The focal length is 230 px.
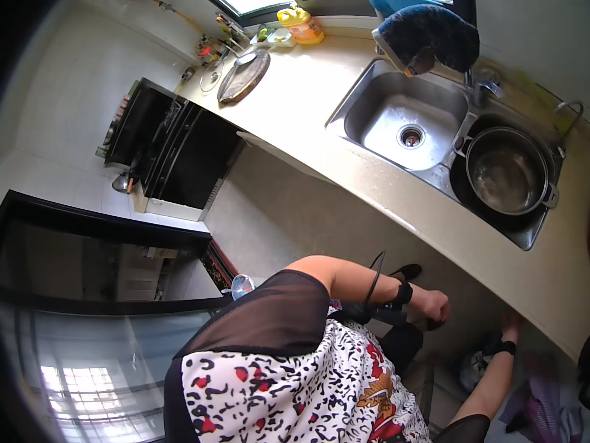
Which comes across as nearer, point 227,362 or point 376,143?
point 227,362

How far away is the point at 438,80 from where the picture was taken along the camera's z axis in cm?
52.1

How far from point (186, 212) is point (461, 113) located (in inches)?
93.06

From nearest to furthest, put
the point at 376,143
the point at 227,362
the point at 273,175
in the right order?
the point at 227,362 → the point at 376,143 → the point at 273,175

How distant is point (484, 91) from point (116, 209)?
257.0 cm

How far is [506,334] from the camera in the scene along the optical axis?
343mm

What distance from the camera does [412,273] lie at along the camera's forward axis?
114.7 cm

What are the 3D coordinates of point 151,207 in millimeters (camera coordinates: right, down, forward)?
(-1340, -121, 1802)

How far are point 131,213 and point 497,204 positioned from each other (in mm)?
2389

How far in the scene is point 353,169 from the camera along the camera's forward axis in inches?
24.49

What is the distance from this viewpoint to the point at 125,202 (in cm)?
172.6

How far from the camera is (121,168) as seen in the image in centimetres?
199.7

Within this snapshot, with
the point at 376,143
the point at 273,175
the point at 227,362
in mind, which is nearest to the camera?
the point at 227,362

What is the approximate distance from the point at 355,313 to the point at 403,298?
0.422 feet

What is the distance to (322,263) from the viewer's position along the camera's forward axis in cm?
36.1

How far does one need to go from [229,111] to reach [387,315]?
46.36 inches

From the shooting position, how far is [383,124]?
0.788m

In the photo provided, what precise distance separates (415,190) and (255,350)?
54.8 centimetres

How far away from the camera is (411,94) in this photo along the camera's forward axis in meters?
0.674

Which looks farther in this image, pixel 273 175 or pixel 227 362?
pixel 273 175

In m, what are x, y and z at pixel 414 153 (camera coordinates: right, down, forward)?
(0.426, -0.249, 0.713)

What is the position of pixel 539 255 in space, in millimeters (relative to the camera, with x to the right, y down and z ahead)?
(587, 87, 303)

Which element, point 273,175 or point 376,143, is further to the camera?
point 273,175
